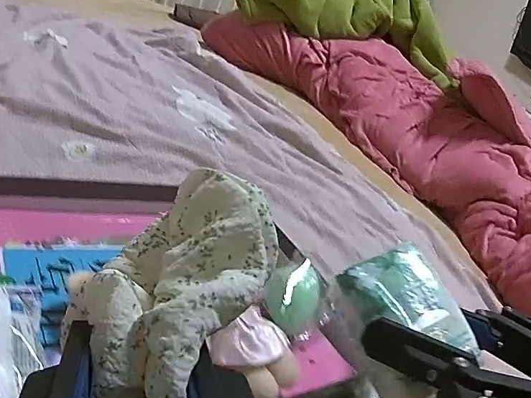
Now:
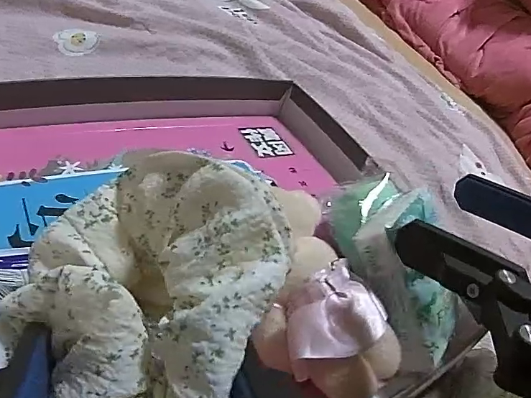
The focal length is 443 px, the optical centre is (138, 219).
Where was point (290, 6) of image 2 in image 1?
[257, 126]
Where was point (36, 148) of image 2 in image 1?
[46, 226]
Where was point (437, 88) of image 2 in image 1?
[384, 195]
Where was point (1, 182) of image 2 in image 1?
[21, 246]
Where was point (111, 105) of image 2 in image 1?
[101, 201]
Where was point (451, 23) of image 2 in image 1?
[408, 135]
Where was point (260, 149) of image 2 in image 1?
hidden
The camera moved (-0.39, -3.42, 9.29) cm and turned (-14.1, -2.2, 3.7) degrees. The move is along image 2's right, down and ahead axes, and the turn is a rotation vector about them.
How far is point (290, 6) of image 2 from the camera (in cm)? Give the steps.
Match in image 1: (257, 126)
Lens distortion: too large to triangulate
Depth by eye ≈ 50.8 cm
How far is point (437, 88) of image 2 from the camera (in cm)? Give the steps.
Match in image 1: (384, 195)
Lens distortion: too large to triangulate
Depth by eye ≈ 48.6 cm
